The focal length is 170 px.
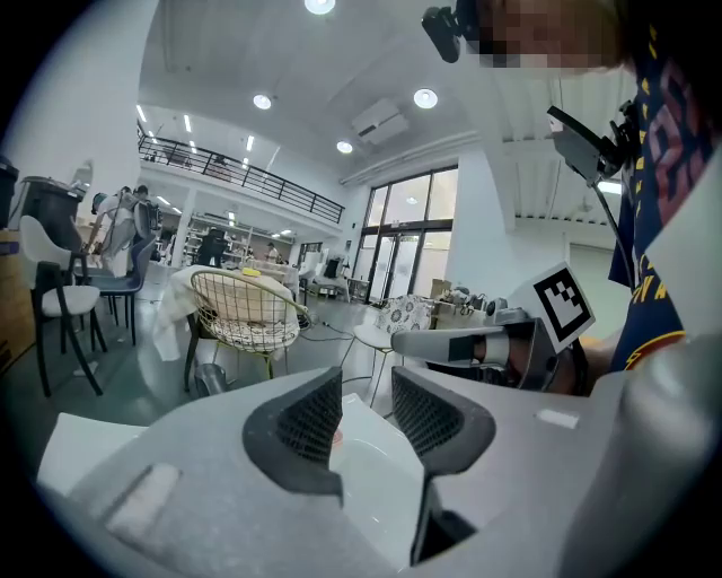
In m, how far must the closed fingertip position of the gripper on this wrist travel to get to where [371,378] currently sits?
1.460

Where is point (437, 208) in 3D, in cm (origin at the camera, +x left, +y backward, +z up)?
(-203.5, -421.1, 207.6)

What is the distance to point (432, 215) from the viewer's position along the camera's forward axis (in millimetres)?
4283

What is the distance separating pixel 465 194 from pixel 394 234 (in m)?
2.342

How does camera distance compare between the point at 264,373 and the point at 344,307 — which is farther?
the point at 344,307

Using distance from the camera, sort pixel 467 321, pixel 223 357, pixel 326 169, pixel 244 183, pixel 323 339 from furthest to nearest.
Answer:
pixel 326 169, pixel 244 183, pixel 467 321, pixel 323 339, pixel 223 357

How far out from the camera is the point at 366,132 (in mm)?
3697

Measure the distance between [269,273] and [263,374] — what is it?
1328 millimetres

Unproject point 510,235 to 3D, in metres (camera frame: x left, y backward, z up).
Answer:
(-2.813, -2.576, 0.932)

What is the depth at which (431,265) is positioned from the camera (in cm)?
419.0

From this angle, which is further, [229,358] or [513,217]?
[513,217]

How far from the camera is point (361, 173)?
17.970ft

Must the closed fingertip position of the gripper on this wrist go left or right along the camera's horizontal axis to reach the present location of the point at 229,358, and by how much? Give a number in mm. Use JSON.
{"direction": "left", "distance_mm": 1046}

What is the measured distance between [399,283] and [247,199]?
5232mm

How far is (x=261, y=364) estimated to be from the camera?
46.08 inches

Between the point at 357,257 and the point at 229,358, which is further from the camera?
the point at 357,257

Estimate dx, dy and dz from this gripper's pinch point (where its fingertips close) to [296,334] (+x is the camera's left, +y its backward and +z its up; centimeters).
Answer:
(30.7, -61.4, -17.4)

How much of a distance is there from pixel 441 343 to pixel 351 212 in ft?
22.222

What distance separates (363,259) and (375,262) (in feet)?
1.844

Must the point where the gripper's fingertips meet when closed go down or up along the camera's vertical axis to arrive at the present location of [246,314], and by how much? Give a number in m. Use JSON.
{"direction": "down", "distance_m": 0.096}

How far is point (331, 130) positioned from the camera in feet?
13.622

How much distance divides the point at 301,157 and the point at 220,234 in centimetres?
451.7

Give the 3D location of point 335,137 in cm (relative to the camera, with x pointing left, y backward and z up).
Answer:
(85.5, -441.0, 470.1)

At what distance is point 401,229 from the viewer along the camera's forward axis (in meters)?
4.919

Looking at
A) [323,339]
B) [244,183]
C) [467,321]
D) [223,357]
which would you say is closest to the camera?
[223,357]

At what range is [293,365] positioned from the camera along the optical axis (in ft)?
4.252

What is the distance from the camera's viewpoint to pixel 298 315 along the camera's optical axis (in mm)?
2153
